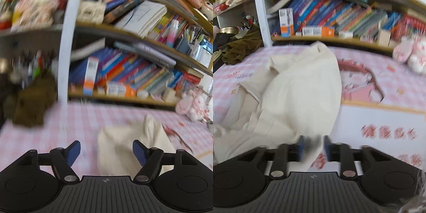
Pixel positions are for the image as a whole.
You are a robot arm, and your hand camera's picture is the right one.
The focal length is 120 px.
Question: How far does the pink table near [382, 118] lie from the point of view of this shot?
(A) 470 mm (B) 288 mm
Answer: (B) 288 mm

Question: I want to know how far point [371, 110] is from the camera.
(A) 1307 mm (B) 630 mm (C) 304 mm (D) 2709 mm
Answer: (C) 304 mm

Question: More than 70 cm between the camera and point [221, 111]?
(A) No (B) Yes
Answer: (A) No

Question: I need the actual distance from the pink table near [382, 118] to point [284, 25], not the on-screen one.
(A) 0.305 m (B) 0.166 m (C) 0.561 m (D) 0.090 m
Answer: (C) 0.561 m

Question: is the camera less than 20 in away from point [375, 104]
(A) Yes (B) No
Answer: (A) Yes

